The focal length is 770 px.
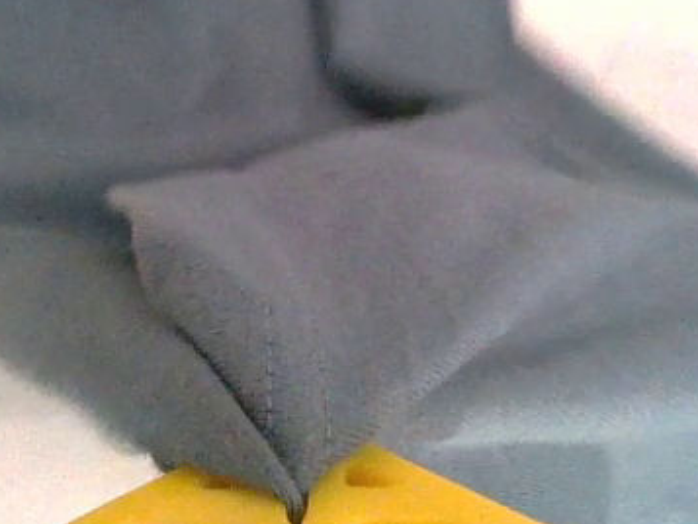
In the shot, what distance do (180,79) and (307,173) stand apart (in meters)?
0.05

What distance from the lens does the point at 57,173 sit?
8.50 inches

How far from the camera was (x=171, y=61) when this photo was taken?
246 mm

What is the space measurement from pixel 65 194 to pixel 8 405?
6.5 cm

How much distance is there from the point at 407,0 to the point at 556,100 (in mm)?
94

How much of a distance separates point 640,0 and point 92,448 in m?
0.35

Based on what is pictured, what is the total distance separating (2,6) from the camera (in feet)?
0.70

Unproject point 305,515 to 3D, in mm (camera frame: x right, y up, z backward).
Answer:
(-4, -23, -74)

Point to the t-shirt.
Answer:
(327,294)

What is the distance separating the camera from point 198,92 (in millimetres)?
254

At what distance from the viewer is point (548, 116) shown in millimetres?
352

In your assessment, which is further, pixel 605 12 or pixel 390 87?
pixel 605 12

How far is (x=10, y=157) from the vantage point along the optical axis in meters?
0.21

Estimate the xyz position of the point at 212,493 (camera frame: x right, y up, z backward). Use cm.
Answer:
(-1.4, -2.3, -7.8)

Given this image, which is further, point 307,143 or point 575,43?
point 575,43

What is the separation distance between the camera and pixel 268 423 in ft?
0.29

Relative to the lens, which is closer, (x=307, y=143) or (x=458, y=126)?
(x=307, y=143)

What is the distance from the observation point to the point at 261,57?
271mm
